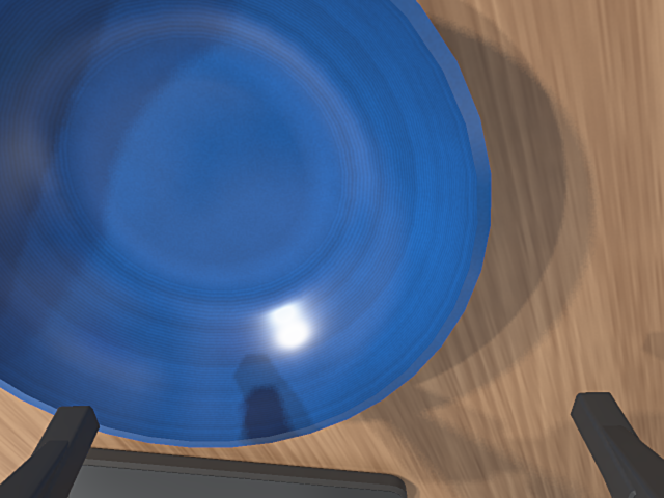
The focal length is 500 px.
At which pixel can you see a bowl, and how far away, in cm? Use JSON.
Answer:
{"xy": [230, 211], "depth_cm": 15.3}

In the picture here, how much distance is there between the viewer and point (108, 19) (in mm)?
119

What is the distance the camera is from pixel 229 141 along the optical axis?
141mm

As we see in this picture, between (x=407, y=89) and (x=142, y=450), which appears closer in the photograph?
(x=407, y=89)

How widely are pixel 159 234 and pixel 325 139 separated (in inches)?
2.38

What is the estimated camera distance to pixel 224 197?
0.150 m

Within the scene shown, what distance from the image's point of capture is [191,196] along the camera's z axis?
0.492ft

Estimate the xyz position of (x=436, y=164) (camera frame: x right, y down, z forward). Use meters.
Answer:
(0.025, -0.020, 0.122)

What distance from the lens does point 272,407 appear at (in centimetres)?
15.7

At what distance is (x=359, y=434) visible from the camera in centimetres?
21.3

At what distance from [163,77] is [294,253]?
0.208 feet

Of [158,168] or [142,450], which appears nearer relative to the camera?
[158,168]

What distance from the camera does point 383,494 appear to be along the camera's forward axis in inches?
8.74

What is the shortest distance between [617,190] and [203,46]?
0.128 meters

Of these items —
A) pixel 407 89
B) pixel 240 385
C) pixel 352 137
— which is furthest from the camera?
pixel 240 385

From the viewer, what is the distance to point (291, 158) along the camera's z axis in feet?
0.472

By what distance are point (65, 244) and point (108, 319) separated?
27mm

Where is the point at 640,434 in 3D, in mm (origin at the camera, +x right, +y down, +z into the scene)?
(132, 79, 215)
